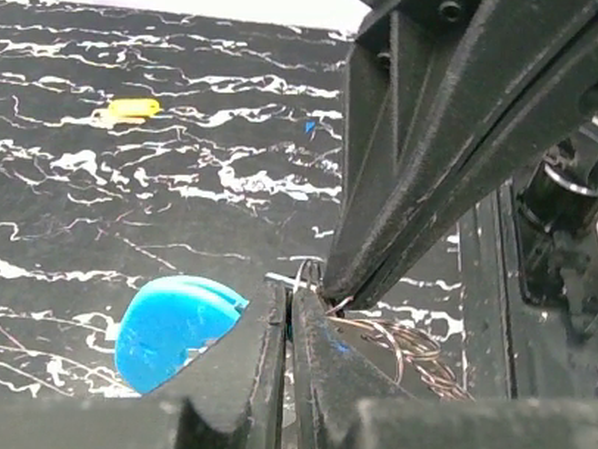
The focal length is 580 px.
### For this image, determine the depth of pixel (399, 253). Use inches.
5.8 inches or so.

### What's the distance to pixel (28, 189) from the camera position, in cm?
About 50.6 centimeters.

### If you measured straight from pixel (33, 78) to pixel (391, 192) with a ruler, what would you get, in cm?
It's about 56.7 centimeters.

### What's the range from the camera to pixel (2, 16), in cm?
Looks like 67.3 centimeters.

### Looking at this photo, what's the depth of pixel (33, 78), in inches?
Roughly 23.7 inches.

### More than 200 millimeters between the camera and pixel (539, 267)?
Yes

